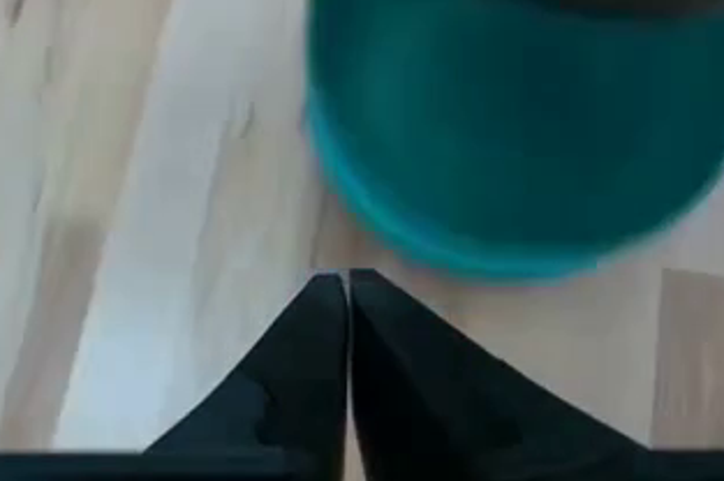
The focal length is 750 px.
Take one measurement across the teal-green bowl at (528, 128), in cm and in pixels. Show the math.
Physical size: about 14.1 cm
Opposite edges: (309, 49), (712, 183)
Size in pixels = sqrt((712 - 309)^2 + (183 - 49)^2) = 425 px
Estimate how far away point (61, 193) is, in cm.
36.9
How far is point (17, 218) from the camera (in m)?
0.36
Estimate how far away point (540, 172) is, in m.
0.28
